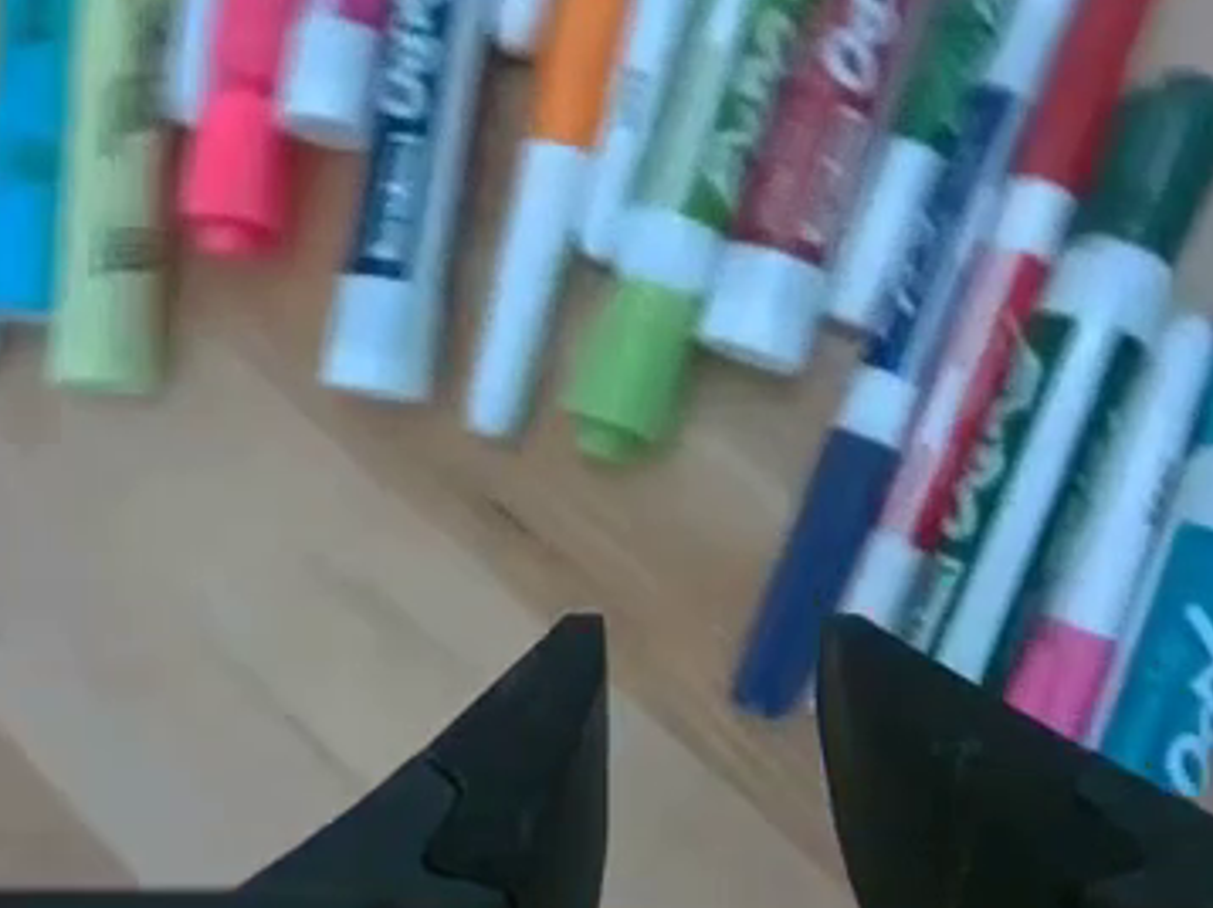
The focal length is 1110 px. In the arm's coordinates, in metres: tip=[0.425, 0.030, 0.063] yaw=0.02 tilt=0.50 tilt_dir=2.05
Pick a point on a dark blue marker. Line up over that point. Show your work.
Dark blue marker: at (848, 520)
Going straight down, the gripper lands at: (776, 611)
Offset right in the picture: about 0.011 m
Offset up in the picture: about 0.015 m
Picture right, in the arm's axes = (cos(yaw), sin(yaw)) = (cos(0.02), sin(0.02)) = (1.000, 0.020)
Picture up, in the arm's axes = (-sin(yaw), cos(yaw)) = (-0.020, 1.000)
Move = offset right * picture right + offset up * picture up = 0.011 * (1.000, 0.020) + 0.015 * (-0.020, 1.000) = (0.011, 0.015) m
Target = tip + move = (0.425, 0.030) + (0.011, 0.015) = (0.436, 0.045) m
Length of the move = sqrt(0.011^2 + 0.015^2) = 0.019 m
Already lined up (within 0.02 m)? 0.019 < 0.02, so yes
